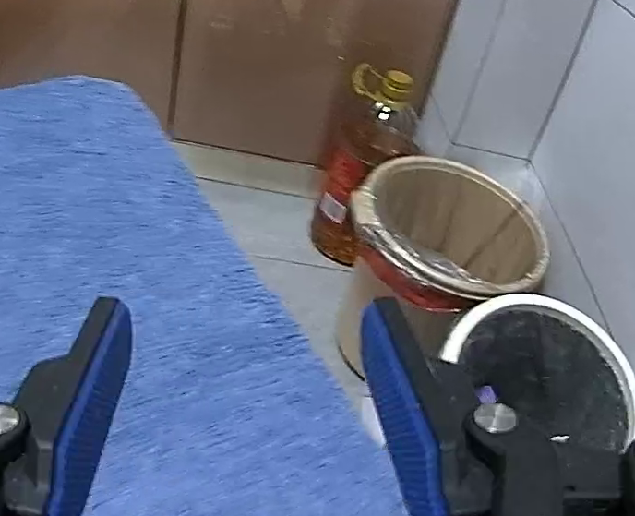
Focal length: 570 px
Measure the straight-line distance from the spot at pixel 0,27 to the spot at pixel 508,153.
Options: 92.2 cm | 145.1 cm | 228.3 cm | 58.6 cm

92.2 cm

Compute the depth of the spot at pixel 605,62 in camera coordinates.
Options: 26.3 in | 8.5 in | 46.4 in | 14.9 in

26.3 in

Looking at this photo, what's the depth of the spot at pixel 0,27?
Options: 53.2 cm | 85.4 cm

85.4 cm

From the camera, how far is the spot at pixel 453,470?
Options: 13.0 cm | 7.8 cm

7.8 cm

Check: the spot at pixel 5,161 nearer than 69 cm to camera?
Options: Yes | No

Yes

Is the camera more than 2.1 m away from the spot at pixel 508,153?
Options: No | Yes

No

